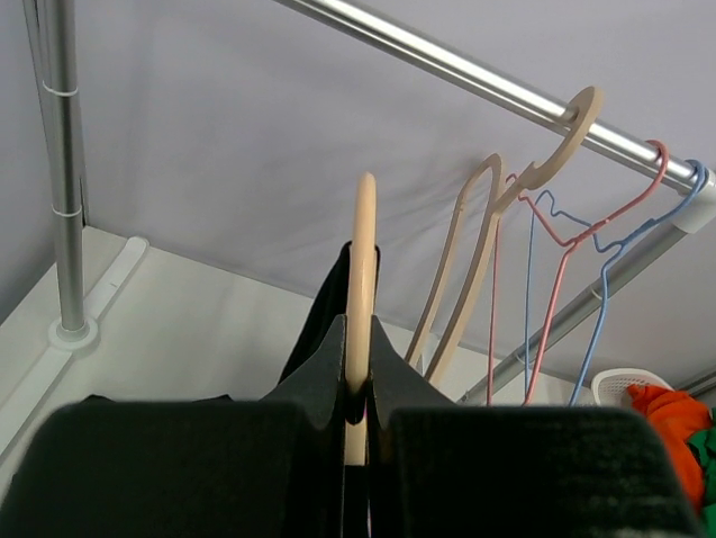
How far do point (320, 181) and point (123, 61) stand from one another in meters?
0.273

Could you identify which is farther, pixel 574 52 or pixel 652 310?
pixel 652 310

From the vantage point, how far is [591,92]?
0.285 metres

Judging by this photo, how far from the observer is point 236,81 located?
520 mm

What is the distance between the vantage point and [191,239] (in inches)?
27.97

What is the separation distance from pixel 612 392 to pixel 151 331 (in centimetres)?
84.9

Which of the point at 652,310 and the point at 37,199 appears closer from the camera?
the point at 37,199

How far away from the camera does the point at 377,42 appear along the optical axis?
0.276m

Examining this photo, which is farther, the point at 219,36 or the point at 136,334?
the point at 136,334

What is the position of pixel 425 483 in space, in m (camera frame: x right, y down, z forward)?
(0.005, 0.015, 0.031)

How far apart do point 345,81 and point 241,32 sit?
0.411 ft

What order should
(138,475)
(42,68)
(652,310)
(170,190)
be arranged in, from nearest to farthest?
(138,475)
(42,68)
(170,190)
(652,310)

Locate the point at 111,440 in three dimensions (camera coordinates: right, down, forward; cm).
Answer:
(-1.9, 1.3, 3.3)

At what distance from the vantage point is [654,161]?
12.20 inches

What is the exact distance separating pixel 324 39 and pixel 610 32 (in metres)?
0.304

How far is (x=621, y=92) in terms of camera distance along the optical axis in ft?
1.630

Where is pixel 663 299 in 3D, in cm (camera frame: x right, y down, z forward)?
(51.7, 5.2, 73.0)

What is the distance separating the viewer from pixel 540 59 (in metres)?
0.479

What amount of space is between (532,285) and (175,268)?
587mm

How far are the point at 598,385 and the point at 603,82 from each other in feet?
1.793

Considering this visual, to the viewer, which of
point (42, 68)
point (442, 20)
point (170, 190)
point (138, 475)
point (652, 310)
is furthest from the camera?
point (652, 310)

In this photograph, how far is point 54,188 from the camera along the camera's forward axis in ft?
1.290

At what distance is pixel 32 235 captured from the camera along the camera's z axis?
0.613 m
